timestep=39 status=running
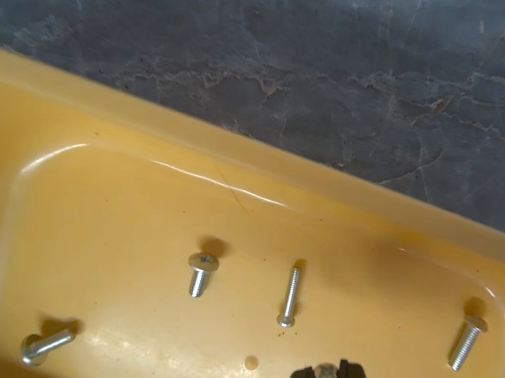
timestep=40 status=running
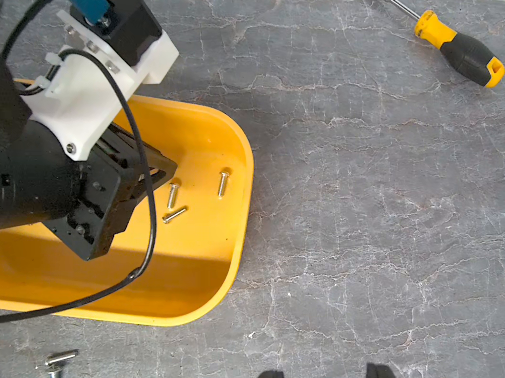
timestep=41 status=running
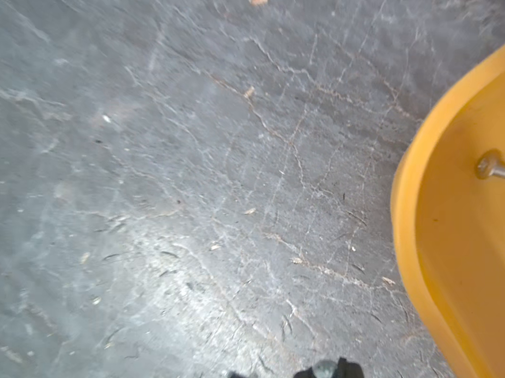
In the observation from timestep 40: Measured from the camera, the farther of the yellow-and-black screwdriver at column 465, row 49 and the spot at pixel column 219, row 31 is the spot at pixel column 219, row 31.
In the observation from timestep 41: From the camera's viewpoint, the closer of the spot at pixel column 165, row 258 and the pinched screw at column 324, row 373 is the pinched screw at column 324, row 373.
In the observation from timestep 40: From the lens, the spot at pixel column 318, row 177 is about 33 cm away.
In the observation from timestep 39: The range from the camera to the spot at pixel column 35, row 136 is 15 cm.
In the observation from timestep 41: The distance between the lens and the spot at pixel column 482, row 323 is 14 cm.
